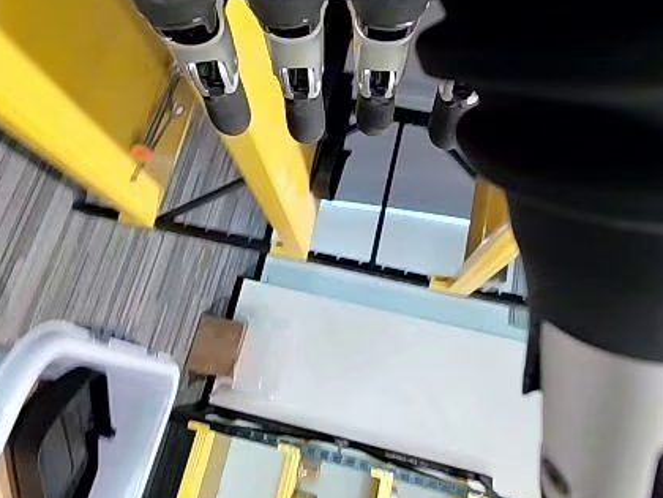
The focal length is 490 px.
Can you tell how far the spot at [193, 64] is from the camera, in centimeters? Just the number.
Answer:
13.5
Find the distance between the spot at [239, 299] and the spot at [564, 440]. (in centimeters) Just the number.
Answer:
195.0
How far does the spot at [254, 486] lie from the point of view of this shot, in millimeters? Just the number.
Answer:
1815
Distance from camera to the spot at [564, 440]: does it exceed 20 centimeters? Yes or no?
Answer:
No.
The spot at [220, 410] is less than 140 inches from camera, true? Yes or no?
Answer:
Yes.
